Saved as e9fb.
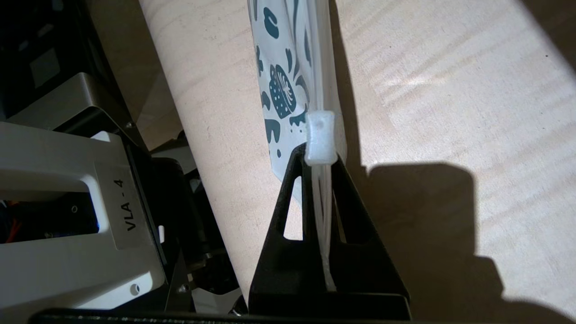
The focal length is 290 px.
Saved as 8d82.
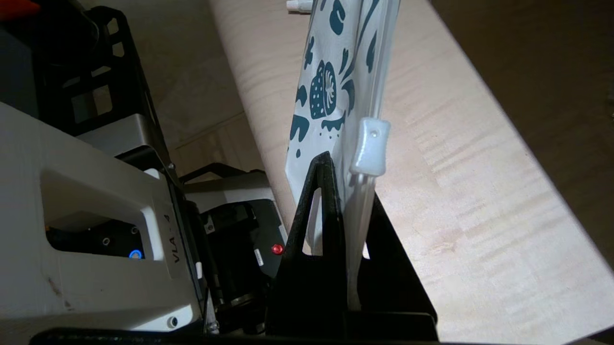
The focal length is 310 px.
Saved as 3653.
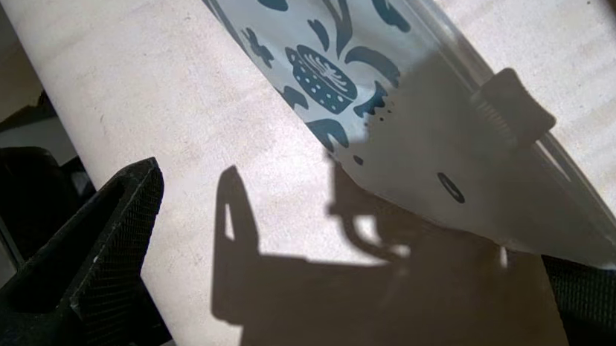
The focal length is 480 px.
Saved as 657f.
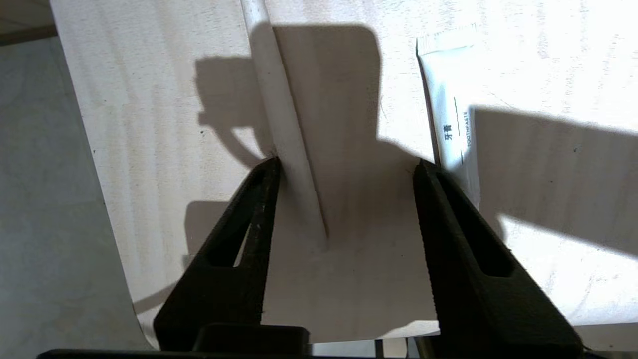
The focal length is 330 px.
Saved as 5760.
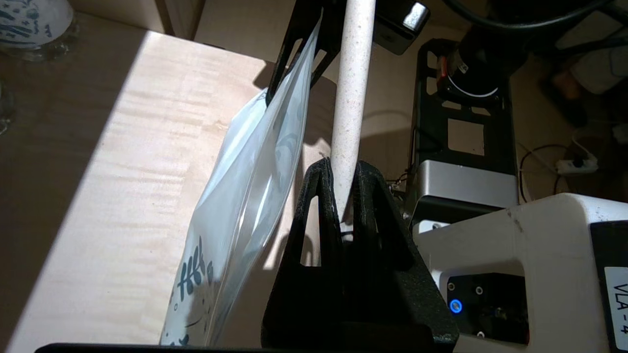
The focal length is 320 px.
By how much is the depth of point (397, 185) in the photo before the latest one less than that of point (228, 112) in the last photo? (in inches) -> 7.0 inches
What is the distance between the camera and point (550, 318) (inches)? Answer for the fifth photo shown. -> 7.8 inches
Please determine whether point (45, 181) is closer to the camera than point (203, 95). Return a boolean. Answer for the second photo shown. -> True
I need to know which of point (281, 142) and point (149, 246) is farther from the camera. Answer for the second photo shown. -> Point (149, 246)
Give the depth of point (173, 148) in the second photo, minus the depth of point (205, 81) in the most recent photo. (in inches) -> 34.5 inches
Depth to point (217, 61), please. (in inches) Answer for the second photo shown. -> 49.1 inches
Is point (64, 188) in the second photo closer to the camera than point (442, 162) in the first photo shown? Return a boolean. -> False
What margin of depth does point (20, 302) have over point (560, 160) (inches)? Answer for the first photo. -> 2.6 inches
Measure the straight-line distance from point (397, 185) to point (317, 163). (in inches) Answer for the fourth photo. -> 1.3 inches
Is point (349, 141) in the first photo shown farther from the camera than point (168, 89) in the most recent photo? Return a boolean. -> False
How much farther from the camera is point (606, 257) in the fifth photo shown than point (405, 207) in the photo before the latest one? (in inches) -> 1.7 inches
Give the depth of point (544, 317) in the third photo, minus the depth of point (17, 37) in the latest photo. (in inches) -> -3.5 inches
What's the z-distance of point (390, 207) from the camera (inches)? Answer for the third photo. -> 6.8 inches
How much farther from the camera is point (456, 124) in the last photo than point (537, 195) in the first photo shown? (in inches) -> 14.0 inches
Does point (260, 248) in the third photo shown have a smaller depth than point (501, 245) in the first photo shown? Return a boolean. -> False
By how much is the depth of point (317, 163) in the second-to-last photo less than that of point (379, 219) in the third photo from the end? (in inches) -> 1.8 inches
